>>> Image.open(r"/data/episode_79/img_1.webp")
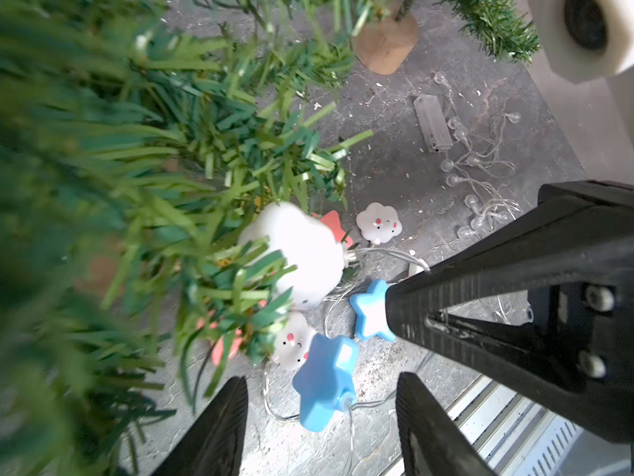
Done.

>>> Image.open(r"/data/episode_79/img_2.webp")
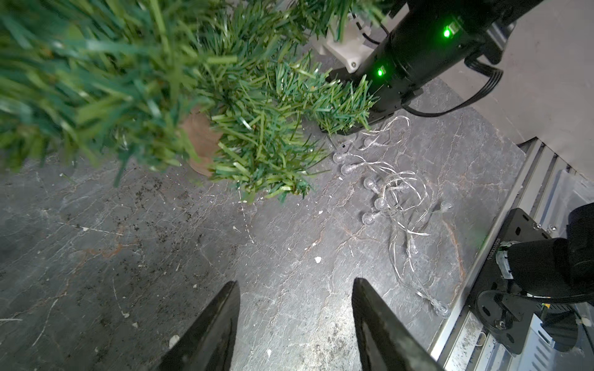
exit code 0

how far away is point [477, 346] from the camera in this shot Around 25.1 centimeters
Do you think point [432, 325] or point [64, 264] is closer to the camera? Point [64, 264]
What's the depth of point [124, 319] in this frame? Around 19.3 centimeters
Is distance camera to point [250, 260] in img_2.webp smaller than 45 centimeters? Yes
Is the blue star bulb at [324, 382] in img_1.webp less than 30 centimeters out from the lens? Yes
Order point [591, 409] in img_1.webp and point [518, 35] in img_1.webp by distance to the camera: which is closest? Point [591, 409] in img_1.webp
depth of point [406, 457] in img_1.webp Around 8.3 centimeters
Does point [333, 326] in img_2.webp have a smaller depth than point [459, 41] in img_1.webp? Yes
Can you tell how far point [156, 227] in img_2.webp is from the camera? Around 22.8 centimeters
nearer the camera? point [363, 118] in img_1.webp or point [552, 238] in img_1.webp Point [552, 238] in img_1.webp
